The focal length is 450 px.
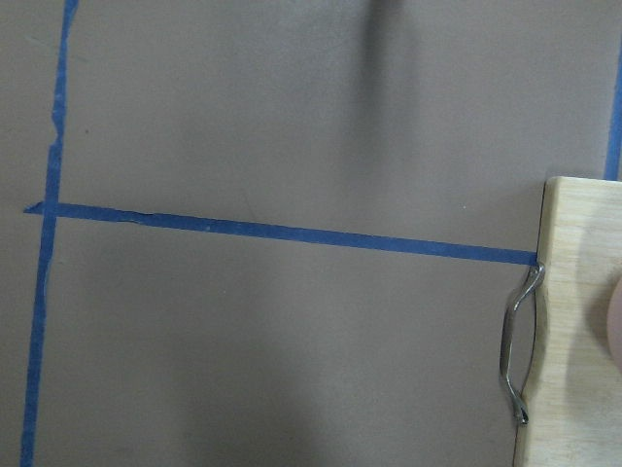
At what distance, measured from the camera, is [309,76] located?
0.322m

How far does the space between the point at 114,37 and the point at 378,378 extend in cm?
31.1

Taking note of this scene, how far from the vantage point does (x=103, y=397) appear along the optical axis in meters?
0.327

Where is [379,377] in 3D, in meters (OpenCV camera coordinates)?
(0.050, 0.107, 0.331)

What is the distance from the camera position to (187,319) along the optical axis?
326 mm

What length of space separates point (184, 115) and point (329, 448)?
26.5cm

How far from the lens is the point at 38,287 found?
32.3cm

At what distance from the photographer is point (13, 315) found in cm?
32.4

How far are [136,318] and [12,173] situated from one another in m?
0.136

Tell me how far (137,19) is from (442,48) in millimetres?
219

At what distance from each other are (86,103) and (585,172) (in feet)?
1.195

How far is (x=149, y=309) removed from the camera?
0.325 m

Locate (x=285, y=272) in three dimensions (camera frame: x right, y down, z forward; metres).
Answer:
(-0.020, 0.030, 0.327)

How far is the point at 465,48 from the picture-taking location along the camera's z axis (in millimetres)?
325

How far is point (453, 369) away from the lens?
33.2 cm

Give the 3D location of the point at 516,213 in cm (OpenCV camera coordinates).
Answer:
(15.0, -1.4, 32.9)

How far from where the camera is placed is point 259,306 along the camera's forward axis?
327 mm

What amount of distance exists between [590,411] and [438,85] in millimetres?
257
